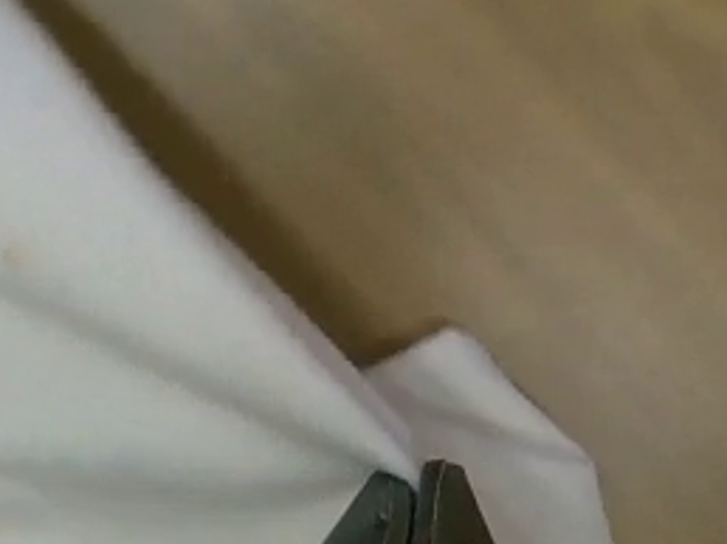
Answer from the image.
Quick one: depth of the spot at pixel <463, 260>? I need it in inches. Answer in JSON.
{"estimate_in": 10.7}
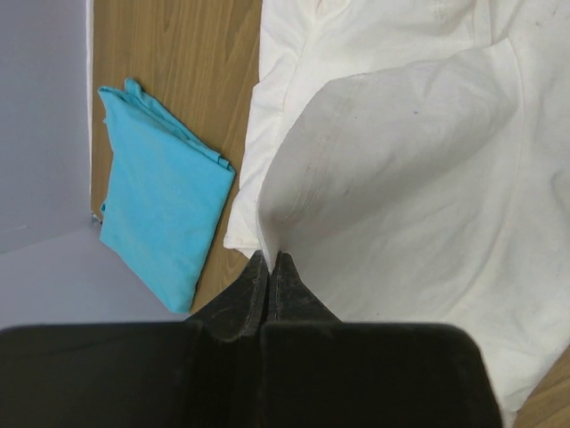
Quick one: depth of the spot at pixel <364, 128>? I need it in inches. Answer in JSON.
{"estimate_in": 8.0}
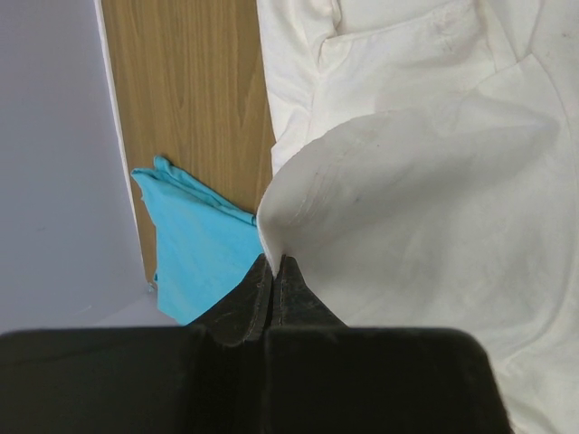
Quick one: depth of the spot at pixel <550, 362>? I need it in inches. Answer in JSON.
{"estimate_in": 8.7}
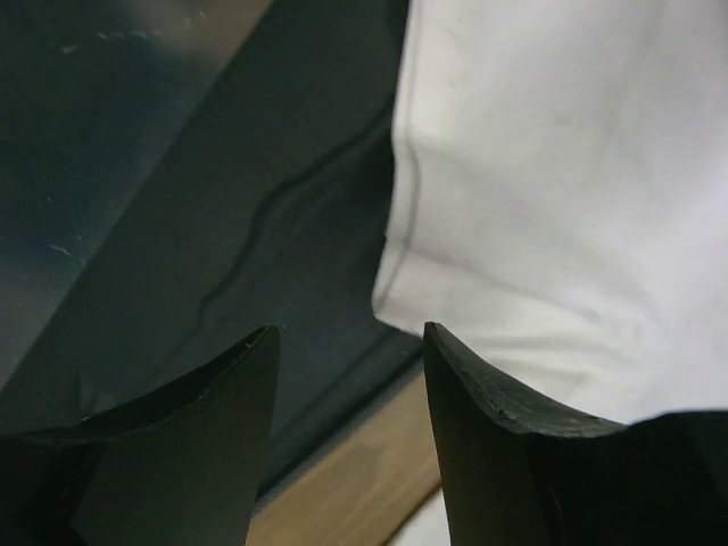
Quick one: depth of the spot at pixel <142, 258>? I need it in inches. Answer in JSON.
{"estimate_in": 8.0}
